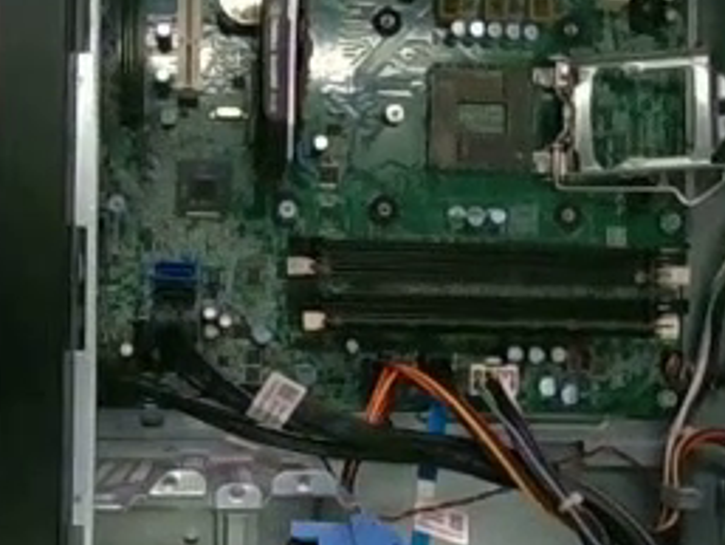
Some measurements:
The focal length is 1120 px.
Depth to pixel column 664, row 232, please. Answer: Depth: 46.6cm.
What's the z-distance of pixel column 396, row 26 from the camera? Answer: Pixel column 396, row 26 sits about 45.6cm away.
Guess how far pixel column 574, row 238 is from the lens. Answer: It's roughly 46.1cm from the lens.
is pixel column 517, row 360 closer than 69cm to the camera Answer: Yes
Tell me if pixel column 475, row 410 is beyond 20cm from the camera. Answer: Yes
